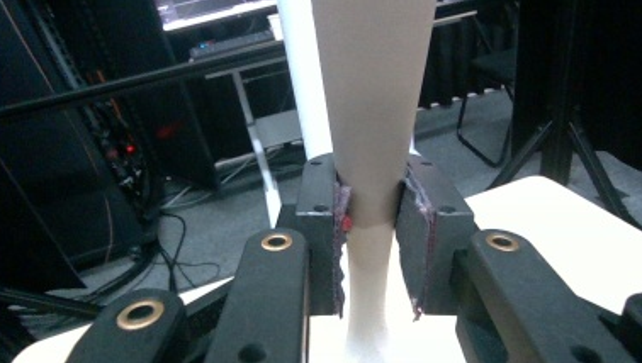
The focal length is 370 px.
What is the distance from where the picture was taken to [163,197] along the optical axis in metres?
1.956

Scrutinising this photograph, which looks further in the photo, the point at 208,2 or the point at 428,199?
the point at 208,2

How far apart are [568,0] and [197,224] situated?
1.634 meters

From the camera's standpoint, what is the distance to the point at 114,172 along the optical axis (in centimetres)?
147.3

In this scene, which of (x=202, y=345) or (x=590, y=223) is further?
(x=590, y=223)

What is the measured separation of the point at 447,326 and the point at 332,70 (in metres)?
0.394

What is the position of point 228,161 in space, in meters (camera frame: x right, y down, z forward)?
(-0.513, -0.109, 2.072)

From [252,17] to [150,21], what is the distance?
399 mm

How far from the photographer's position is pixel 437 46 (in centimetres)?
211.6

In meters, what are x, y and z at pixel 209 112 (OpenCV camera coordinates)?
(-0.571, -0.355, 1.915)

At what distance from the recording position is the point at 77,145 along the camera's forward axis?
1.304 m

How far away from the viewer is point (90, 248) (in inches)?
58.75

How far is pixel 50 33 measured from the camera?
1469 mm

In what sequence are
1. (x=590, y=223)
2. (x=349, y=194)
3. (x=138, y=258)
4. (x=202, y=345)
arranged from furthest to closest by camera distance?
(x=138, y=258) → (x=590, y=223) → (x=349, y=194) → (x=202, y=345)

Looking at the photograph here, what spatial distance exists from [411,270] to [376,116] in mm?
39

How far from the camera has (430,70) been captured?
7.169 ft

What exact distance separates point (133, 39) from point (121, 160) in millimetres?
530

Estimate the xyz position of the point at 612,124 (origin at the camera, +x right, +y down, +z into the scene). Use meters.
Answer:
(1.009, -0.197, 1.225)

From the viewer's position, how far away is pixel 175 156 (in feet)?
6.174

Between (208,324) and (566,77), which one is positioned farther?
(566,77)

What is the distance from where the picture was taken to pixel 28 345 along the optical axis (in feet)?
3.918

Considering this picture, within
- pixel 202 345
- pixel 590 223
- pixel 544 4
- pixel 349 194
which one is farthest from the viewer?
pixel 544 4

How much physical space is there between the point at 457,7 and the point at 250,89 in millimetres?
990
